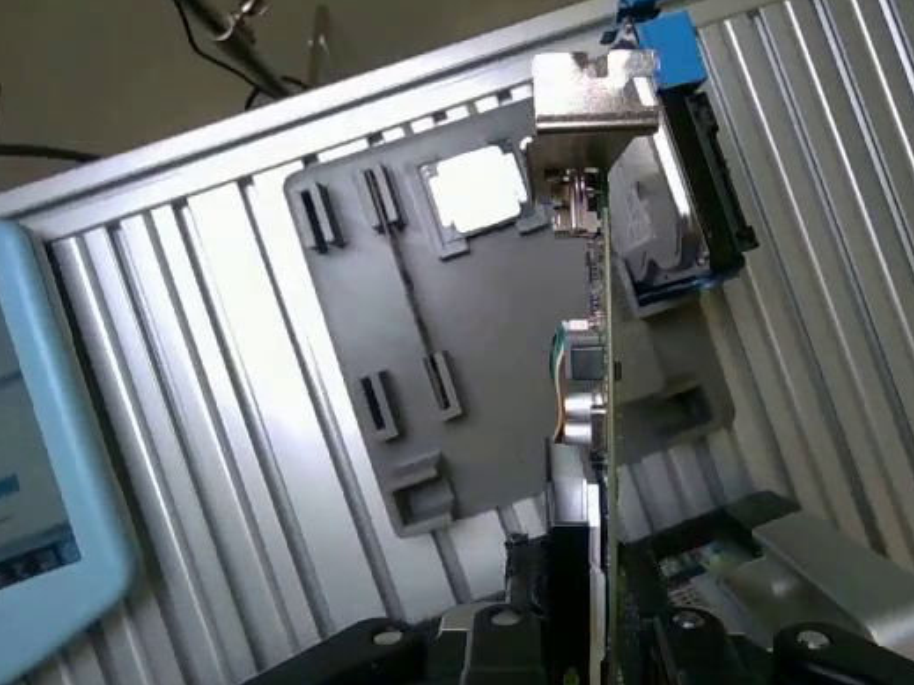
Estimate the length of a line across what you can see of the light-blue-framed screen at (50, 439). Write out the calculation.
Physical size ≈ 19.9 cm
Edges: (50, 270), (50, 655)
Size in the image = 655 - 270 = 385 px
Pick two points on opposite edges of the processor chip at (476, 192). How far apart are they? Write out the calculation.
Physical size ≈ 4.5 cm
Edges: (464, 154), (489, 230)
Size in the image = √((489 - 464)² + (230 - 154)²) = 80 px
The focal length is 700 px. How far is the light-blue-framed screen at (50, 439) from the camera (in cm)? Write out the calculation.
Depth = focal length × physical size / size in the image = 700 × 19.9 / 385 = 36.2 cm
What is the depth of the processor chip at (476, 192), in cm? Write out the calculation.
Depth = focal length × physical size / size in the image = 700 × 4.5 / 80 = 39.4 cm
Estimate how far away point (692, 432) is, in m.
0.365
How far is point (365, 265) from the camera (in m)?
0.397
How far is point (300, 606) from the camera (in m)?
0.391
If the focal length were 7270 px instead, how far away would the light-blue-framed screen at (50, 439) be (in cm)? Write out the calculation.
Depth = focal length × physical size / size in the image = 7270 × 19.9 / 385 = 375.8 cm
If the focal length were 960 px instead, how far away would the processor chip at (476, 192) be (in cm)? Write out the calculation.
Depth = focal length × physical size / size in the image = 960 × 4.5 / 80 = 54.0 cm
